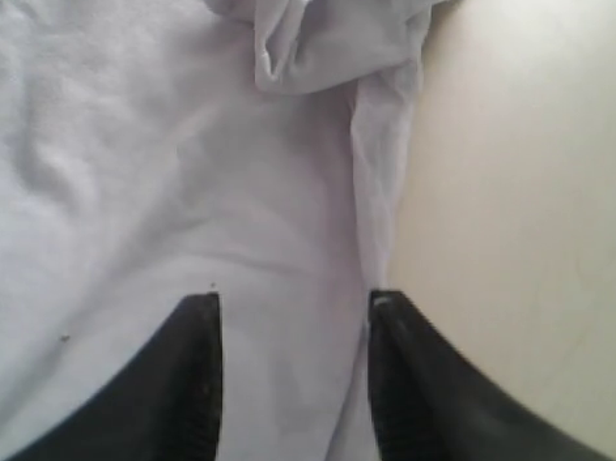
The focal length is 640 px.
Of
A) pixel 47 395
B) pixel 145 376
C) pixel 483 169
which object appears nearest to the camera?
pixel 145 376

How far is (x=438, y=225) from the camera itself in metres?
0.271

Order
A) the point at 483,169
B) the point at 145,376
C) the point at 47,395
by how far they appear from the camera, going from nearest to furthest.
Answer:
the point at 145,376 < the point at 47,395 < the point at 483,169

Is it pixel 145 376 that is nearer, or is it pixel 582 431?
pixel 145 376

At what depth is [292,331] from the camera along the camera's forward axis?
0.801ft

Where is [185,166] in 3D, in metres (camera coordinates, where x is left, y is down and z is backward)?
(0.049, -0.025, -0.253)

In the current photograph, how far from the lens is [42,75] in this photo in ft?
0.814

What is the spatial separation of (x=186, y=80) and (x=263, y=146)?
4.3cm

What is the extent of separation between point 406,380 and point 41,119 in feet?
0.644

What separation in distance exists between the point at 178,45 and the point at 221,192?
6.7 cm

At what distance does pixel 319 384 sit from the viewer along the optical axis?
0.784 feet

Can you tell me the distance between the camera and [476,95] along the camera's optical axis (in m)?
0.297

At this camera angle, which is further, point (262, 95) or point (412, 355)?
point (262, 95)

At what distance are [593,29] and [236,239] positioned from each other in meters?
0.212

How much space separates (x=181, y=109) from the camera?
0.847ft

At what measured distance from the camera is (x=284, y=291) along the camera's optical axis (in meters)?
0.248

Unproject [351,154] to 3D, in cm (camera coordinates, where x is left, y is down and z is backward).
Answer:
(-1.8, -3.2, -27.0)

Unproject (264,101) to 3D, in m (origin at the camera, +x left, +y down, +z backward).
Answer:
(0.018, -0.054, -0.266)

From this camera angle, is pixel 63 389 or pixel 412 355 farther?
pixel 63 389

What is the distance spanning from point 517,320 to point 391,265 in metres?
0.053

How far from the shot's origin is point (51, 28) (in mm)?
252

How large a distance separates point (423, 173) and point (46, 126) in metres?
0.156

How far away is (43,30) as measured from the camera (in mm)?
251
